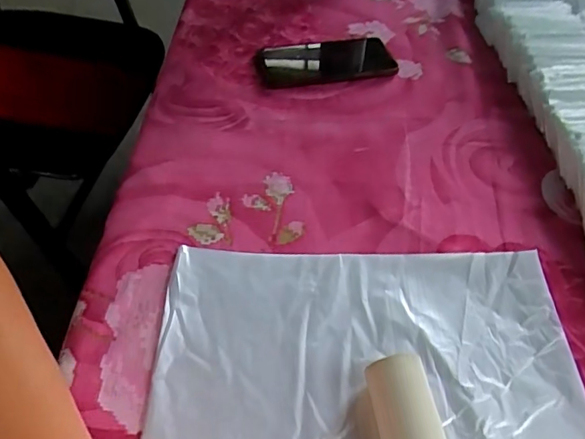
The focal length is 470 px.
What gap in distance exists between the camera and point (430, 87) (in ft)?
1.80

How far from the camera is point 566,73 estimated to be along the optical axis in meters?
0.50

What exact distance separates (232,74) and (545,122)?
34.5 centimetres

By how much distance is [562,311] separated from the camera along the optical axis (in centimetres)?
37.4

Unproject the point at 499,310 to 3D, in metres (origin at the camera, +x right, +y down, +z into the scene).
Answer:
(0.165, 0.072, 0.378)

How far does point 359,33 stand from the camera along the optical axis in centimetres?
60.4

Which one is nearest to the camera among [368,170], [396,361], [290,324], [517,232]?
[396,361]

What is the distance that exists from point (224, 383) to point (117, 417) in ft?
0.24

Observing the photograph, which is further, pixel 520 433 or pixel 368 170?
pixel 368 170

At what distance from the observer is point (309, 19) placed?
2.026 ft

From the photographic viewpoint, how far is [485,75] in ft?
1.83

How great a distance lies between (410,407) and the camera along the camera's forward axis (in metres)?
0.29

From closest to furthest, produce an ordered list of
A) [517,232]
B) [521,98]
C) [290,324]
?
[290,324] → [517,232] → [521,98]

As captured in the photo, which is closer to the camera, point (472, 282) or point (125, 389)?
point (125, 389)

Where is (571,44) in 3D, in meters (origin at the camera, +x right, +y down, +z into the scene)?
(0.307, -0.192, 0.522)

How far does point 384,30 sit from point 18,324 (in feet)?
1.72

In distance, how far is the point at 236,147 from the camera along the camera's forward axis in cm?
48.4

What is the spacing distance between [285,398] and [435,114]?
345 mm

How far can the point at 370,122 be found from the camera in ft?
1.66

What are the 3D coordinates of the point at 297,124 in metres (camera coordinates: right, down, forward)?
(0.005, -0.101, 0.505)

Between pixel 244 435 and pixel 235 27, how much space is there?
46.6 cm

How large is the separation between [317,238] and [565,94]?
0.986ft

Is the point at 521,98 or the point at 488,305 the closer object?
the point at 488,305
